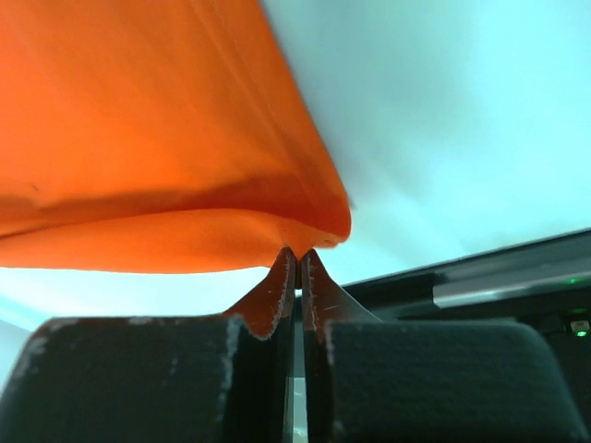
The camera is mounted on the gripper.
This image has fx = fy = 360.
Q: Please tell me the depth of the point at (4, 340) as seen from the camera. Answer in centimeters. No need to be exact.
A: 54 cm
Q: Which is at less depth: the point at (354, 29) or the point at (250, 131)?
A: the point at (354, 29)
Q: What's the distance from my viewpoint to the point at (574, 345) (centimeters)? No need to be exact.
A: 21 cm
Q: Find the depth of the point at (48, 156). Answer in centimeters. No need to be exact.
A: 20 cm
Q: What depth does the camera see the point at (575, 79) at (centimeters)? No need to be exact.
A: 11 cm
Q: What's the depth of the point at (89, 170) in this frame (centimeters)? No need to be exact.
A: 20 cm
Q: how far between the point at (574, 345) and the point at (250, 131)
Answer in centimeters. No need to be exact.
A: 23 cm
